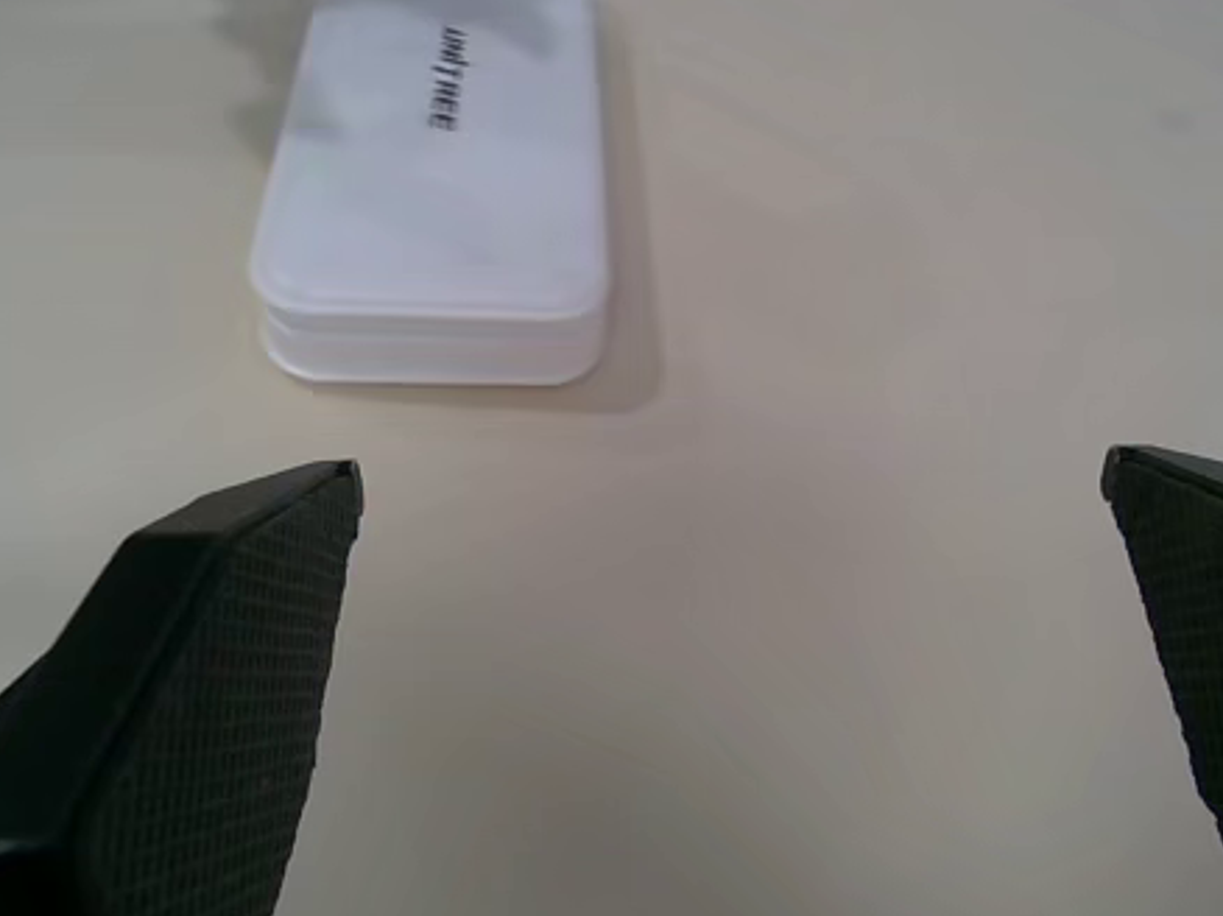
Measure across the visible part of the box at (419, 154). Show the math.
Real size ~ 7.0 cm
Endpoints: (274, 151), (603, 158)
Size in the image = sqrt((603 - 274)**2 + (158 - 151)**2) = 329 px
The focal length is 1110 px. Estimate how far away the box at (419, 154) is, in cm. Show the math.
Depth = focal length * real size / size in the image = 1110 * 7.0 / 329 = 23.6 cm
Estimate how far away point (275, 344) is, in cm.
21.6
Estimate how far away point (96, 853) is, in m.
0.06
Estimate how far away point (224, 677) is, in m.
0.07
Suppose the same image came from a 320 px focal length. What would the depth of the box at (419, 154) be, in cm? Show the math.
Depth = focal length * real size / size in the image = 320 * 7.0 / 329 = 6.8 cm
